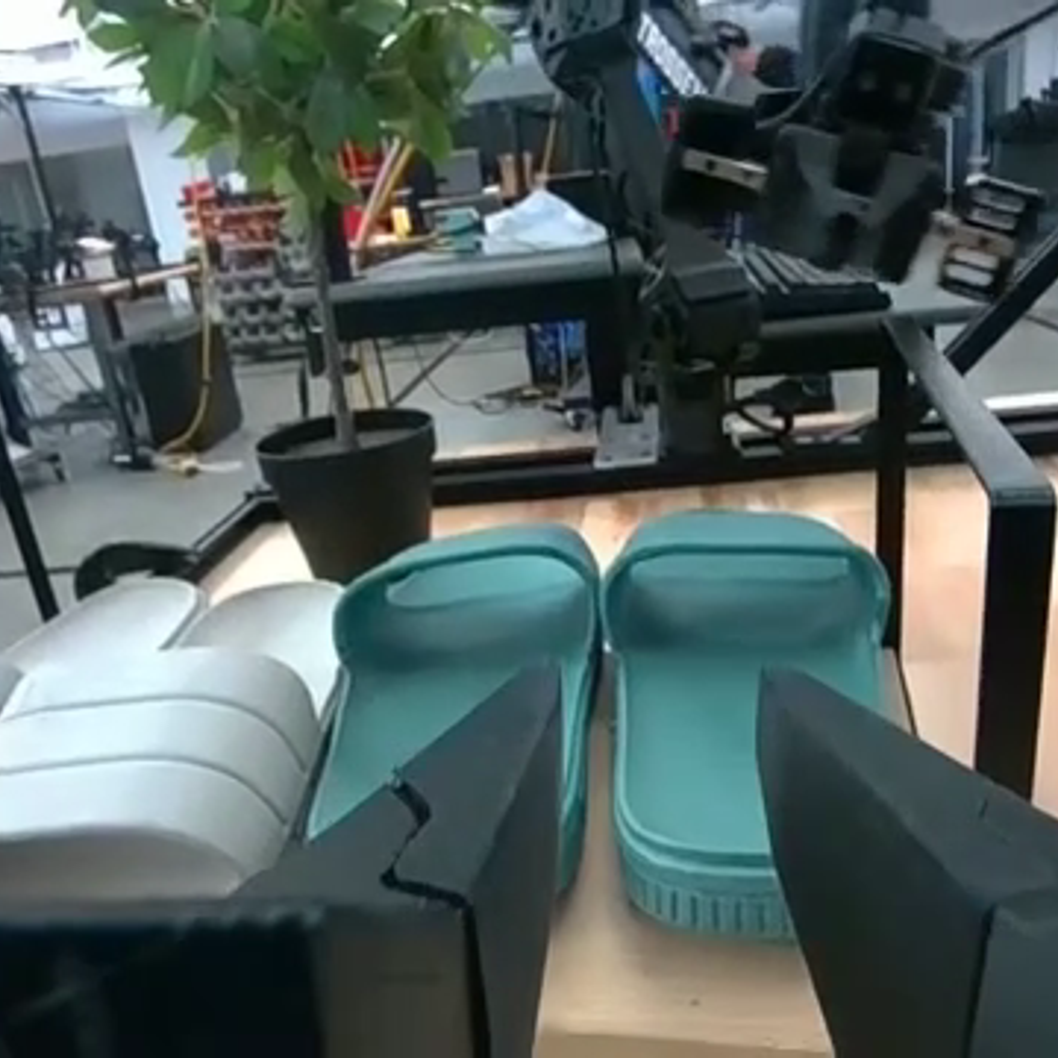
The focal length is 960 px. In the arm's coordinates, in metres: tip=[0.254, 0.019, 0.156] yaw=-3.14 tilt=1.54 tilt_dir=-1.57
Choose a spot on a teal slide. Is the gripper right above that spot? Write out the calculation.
Teal slide: pixel (747, 592)
Spot straight below the gripper: below the image
Gap right in the image ≈ 0.040 m
Gap up in the image ≈ 0.220 m
Image right, in the arm's axes = (cos(yaw), sin(yaw)) = (cos(-3.14), sin(-3.14)) = (-1.000, -0.002)
Image up, in the arm's axes = (-sin(yaw), cos(yaw)) = (0.002, -1.000)
Move = gap right · image right + gap up · image up = 0.040 · (-1.000, -0.002) + 0.220 · (0.002, -1.000) = (-0.040, -0.220) m
New position = tip + move = (0.254, 0.019) + (-0.040, -0.220) = (0.214, -0.201) m
Length of the move = √((-0.040)² + (-0.220)²) = 0.224 m
Lined up (within 0.02 m)? 0.224 ≥ 0.02, so no
